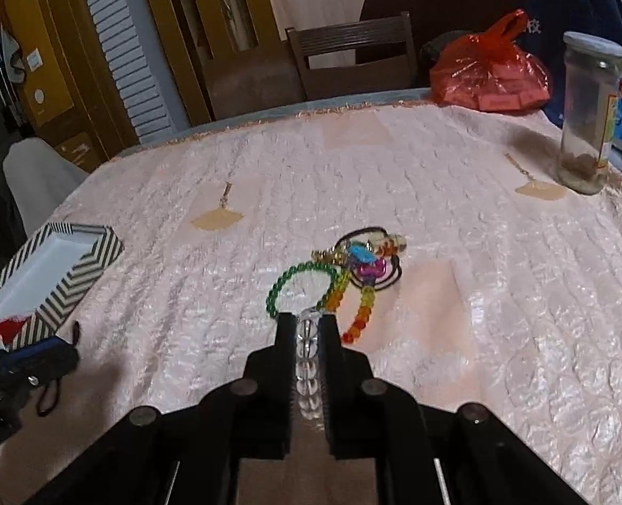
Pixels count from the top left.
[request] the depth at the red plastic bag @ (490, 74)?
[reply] That's 42.3 cm.
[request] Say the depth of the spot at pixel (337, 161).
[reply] Roughly 42.9 cm from the viewpoint.
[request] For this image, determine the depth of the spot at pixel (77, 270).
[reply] Depth: 30.9 cm.
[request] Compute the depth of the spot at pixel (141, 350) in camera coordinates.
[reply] It's roughly 25.1 cm from the lens.
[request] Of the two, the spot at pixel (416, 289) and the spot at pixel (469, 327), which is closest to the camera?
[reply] The spot at pixel (469, 327) is the nearer one.
